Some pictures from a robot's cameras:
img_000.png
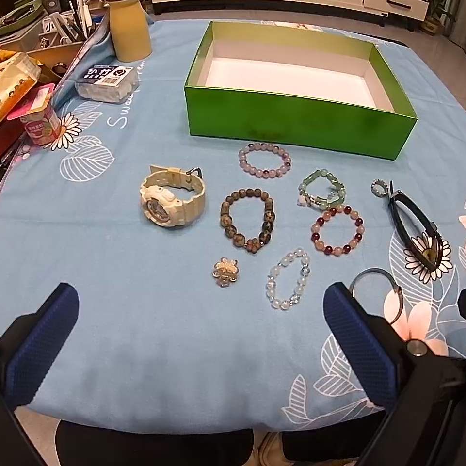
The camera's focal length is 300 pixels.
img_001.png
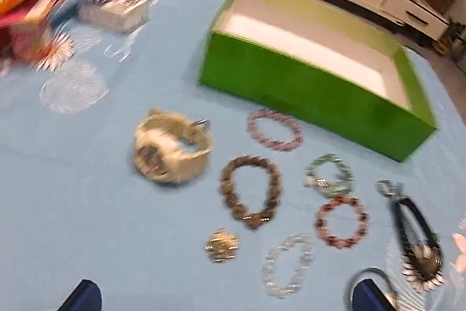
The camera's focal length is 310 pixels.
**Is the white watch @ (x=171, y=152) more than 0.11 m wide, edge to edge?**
no

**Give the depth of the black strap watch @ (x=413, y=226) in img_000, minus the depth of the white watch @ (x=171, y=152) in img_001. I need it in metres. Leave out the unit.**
0.051

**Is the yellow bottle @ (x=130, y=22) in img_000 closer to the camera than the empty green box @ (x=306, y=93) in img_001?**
no

